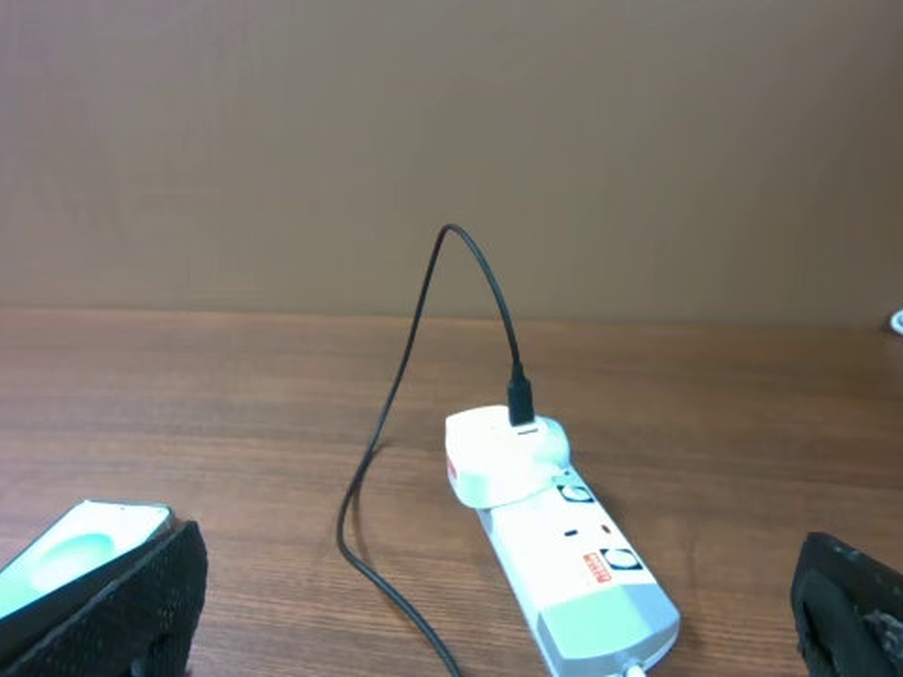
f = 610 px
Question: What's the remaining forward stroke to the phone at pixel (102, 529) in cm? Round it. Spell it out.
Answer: Twenty centimetres.

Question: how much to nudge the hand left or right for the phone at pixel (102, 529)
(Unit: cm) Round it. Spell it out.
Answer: Left by twenty-four centimetres.

